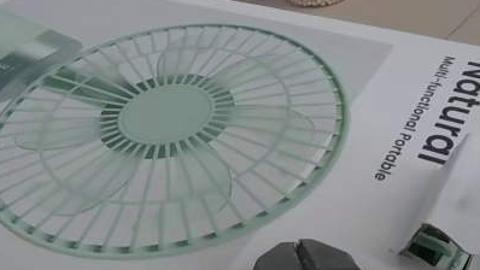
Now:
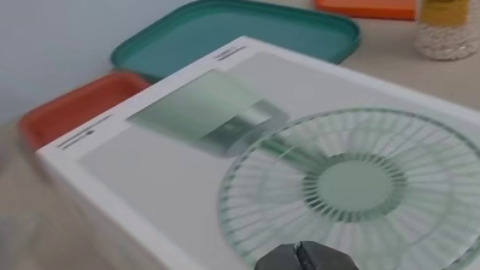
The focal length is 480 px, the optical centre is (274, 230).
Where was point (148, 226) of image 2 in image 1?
out of view
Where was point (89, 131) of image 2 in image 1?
out of view
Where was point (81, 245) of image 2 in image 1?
out of view
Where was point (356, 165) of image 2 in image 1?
[168, 91]
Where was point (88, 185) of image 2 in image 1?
out of view
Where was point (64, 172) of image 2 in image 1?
out of view
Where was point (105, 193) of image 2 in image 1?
out of view
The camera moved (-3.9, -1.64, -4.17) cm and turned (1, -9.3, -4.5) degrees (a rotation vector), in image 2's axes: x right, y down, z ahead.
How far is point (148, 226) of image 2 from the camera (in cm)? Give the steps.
In image 1: out of view, so can't triangulate
Estimated depth ~ 19.0 cm
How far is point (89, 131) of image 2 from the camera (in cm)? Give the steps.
In image 1: out of view, so can't triangulate
Estimated depth ~ 24.4 cm
